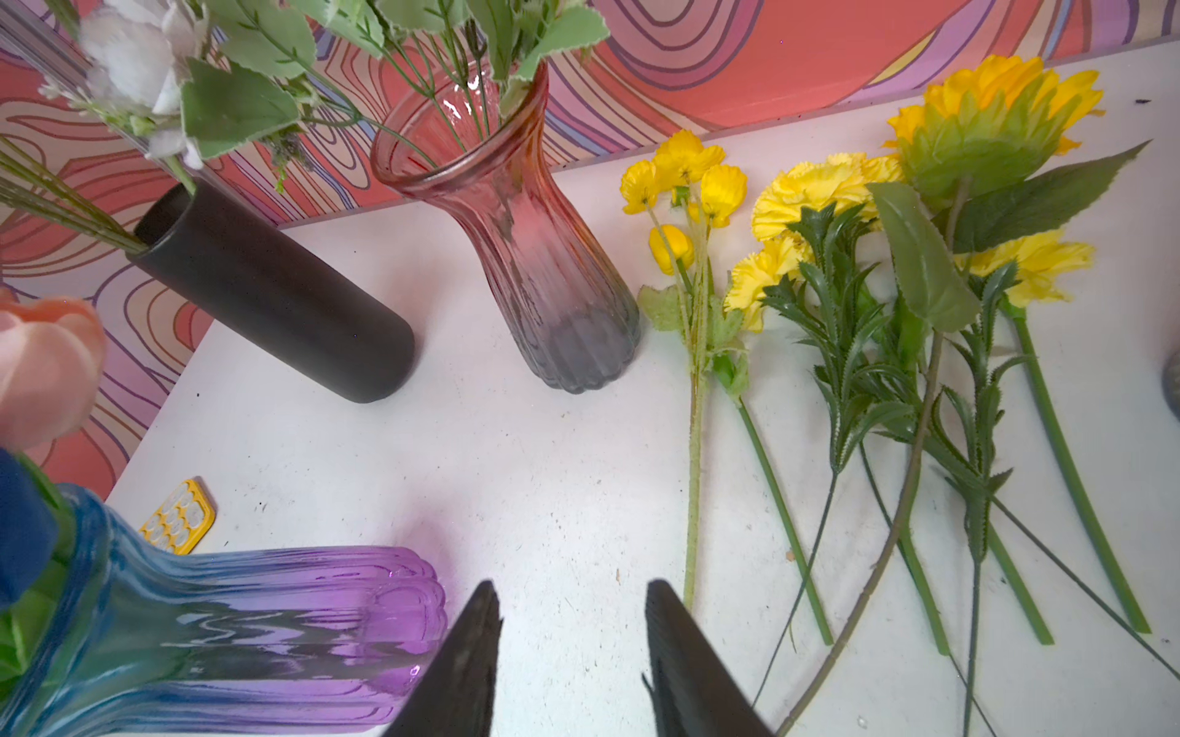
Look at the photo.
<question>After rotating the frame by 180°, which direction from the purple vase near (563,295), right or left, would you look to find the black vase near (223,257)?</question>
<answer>right</answer>
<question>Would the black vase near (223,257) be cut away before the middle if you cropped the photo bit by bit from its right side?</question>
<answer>no</answer>
